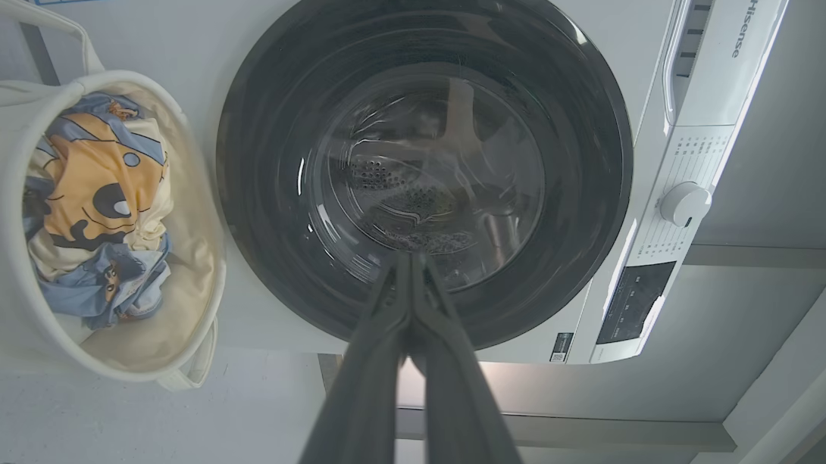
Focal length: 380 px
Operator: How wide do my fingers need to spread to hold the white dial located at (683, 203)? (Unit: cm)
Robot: Around 6.2 cm
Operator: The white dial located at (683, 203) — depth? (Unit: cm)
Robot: Around 50.0 cm
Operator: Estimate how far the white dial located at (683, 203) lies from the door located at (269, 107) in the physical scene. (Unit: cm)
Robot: Around 54.0 cm
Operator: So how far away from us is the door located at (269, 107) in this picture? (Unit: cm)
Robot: Around 40.0 cm
